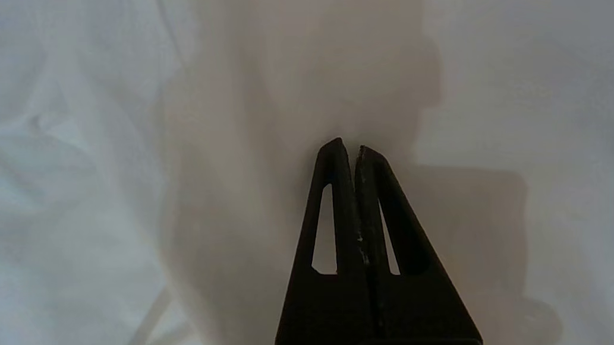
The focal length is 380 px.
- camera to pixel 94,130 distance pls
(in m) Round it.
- 0.16 m
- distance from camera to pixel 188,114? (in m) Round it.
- 0.15 m
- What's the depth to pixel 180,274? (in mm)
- 157 mm
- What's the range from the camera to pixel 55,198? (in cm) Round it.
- 16 cm
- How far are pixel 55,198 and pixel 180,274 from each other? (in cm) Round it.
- 6 cm
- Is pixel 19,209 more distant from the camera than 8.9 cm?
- yep
